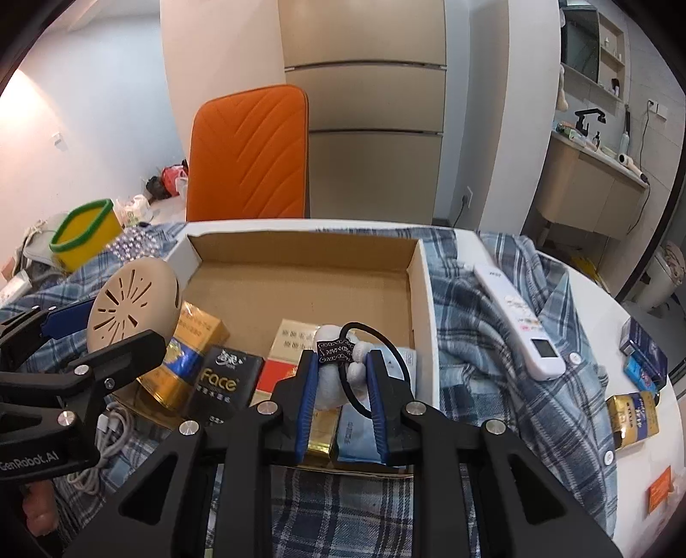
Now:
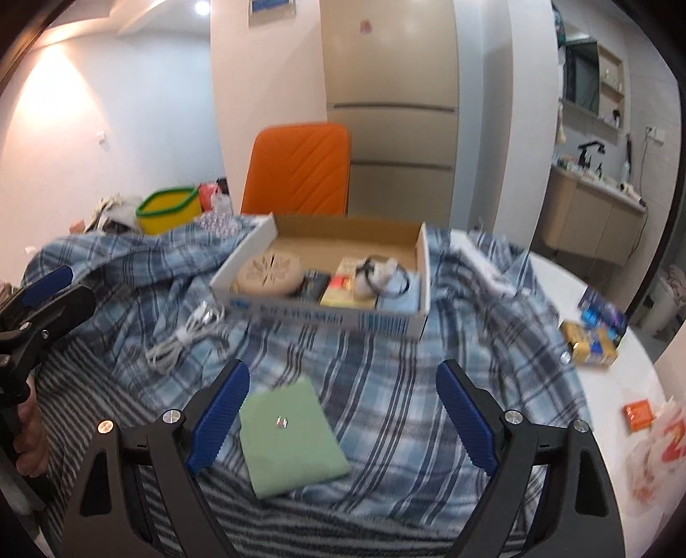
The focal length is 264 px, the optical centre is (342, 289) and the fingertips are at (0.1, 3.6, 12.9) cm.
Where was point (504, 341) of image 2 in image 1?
[541, 462]
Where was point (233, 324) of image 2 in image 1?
[124, 446]
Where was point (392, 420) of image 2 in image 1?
out of view
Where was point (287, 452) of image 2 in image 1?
out of view
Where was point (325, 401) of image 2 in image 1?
out of view
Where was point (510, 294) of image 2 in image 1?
[559, 373]
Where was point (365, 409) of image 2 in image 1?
out of view
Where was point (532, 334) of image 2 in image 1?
[584, 458]
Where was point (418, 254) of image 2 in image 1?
[414, 297]
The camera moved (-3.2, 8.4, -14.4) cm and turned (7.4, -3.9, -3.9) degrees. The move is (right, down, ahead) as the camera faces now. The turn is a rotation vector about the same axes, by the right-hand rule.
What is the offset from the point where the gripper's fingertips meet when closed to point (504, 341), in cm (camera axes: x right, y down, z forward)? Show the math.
Match in image 1: (541, 462)
Lens distortion: too large to triangulate
Estimated depth ≈ 22.8 cm
Right of the camera ≈ 16.4 cm
Down from the camera ≈ 5.2 cm
From the fingertips = (right, down, depth) − fingertips = (16.4, 5.2, 22.8) − (0.1, 3.6, 12.9) = (16.3, 1.6, 9.9) cm
Between the fingers? no
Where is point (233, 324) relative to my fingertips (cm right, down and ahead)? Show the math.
Match in image 1: (124, 446)
Lens distortion: too large to triangulate
Estimated depth ≈ 26.7 cm
Right of the camera ≈ -11.8 cm
Down from the camera ≈ 3.7 cm
From the fingertips = (right, down, depth) − fingertips = (-11.8, 3.7, 26.7) − (0.1, 3.6, 12.9) = (-11.9, 0.1, 13.8) cm
Between the fingers? no
